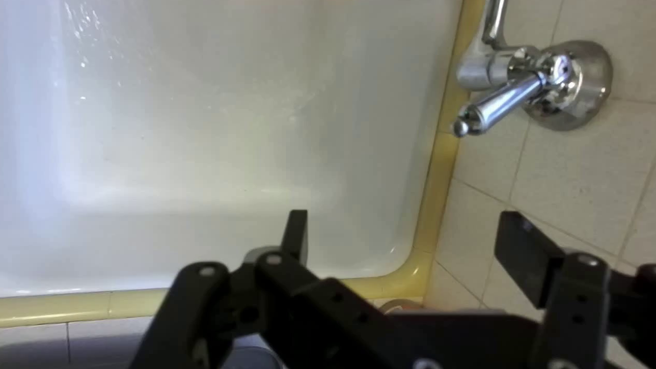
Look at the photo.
depth of pixel x=427, y=262
No need to be exact. approximately 0.49 meters
Need depth of pixel x=277, y=183 from the camera. No need to be exact. approximately 0.58 meters
I want to know how far pixel x=127, y=254 is from the camera. No need to be exact. approximately 0.43 meters
Pixel x=625, y=264 vs pixel x=264, y=301: is the first one nearer the camera? True or false? false
How much distance separates the camera from pixel x=143, y=219? No need to be exact. approximately 0.49 meters
If I'm looking through this camera, how far away is pixel x=166, y=42? No need to be exact. approximately 0.47 meters
